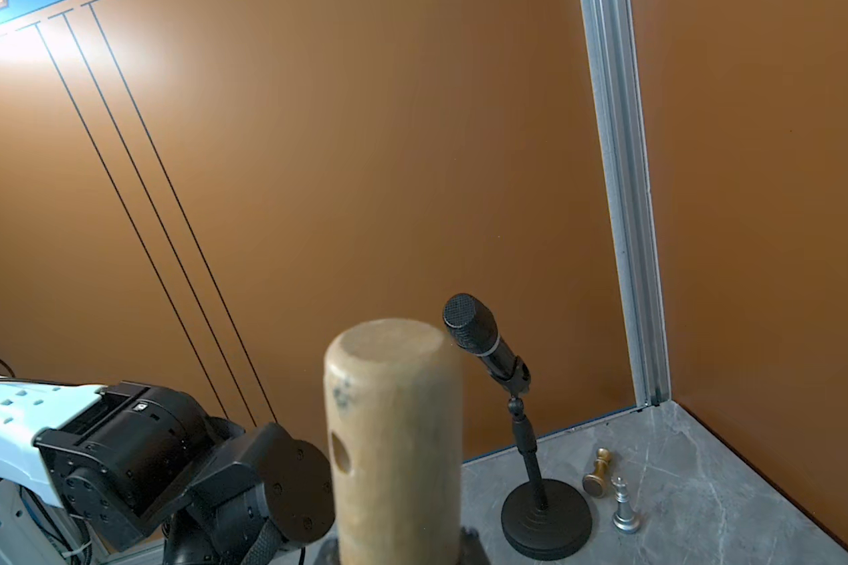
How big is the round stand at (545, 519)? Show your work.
Actual span ~ 11.1 cm
Opposite edges: (501, 519), (591, 519)
Span in pixels = 591 - 501 = 90 px
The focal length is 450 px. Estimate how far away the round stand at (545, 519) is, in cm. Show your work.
Depth = focal length * actual span / span in pixels = 450 * 11.1 / 90 = 55.5 cm
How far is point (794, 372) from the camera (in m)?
0.48
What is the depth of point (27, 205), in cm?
62.2
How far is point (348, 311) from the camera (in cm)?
70.4
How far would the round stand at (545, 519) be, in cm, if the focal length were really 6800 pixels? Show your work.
Depth = focal length * actual span / span in pixels = 6800 * 11.1 / 90 = 838.7 cm
